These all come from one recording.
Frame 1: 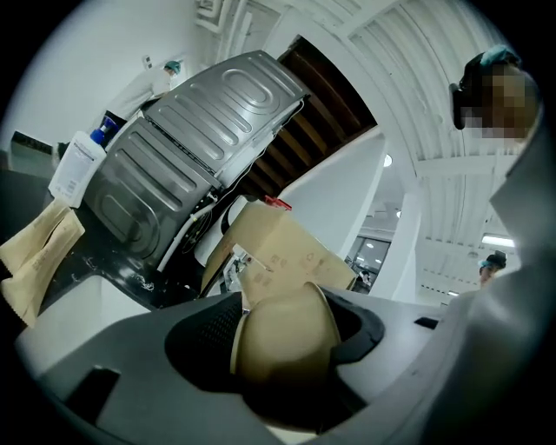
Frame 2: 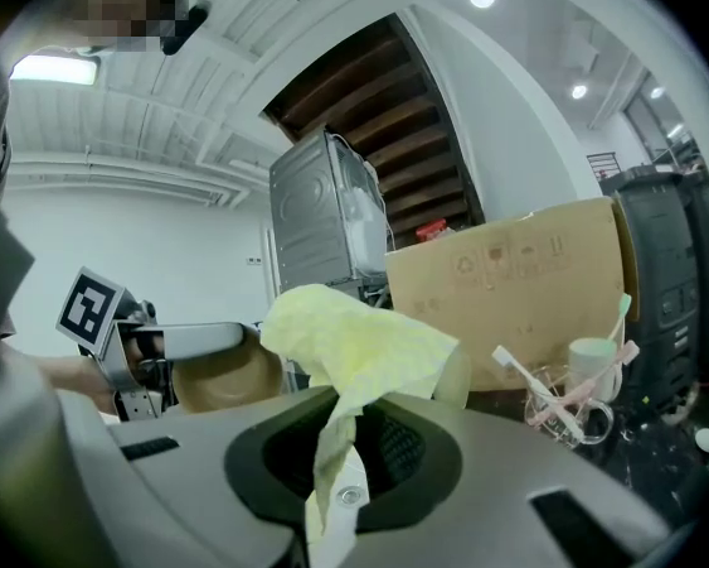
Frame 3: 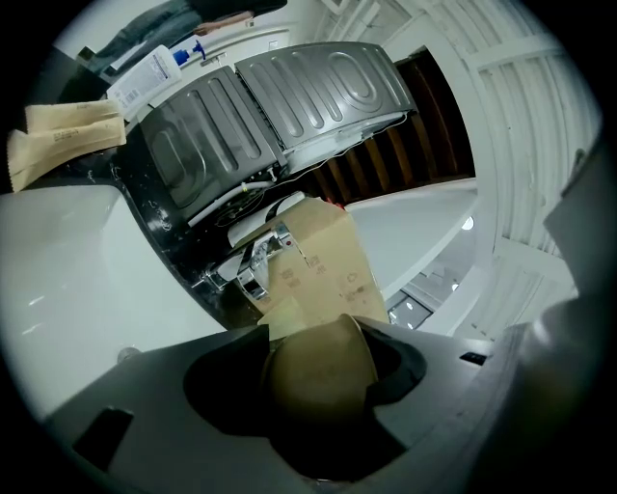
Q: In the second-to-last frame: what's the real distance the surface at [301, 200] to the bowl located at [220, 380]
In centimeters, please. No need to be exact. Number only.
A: 92
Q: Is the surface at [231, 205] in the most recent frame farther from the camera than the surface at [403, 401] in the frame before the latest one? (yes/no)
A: Yes
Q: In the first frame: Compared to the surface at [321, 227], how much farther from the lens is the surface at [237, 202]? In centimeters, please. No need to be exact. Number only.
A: 21
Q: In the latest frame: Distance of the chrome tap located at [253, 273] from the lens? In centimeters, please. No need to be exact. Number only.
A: 15
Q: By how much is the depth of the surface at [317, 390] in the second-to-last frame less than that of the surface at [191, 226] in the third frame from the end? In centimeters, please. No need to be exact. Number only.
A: 43
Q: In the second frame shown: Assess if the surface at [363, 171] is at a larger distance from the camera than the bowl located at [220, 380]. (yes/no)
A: Yes
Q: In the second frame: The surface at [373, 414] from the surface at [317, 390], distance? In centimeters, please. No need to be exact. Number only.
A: 3
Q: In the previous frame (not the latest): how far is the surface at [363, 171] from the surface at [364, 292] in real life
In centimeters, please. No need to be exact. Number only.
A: 78
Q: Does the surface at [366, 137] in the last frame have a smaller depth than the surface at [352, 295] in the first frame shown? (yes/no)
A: No
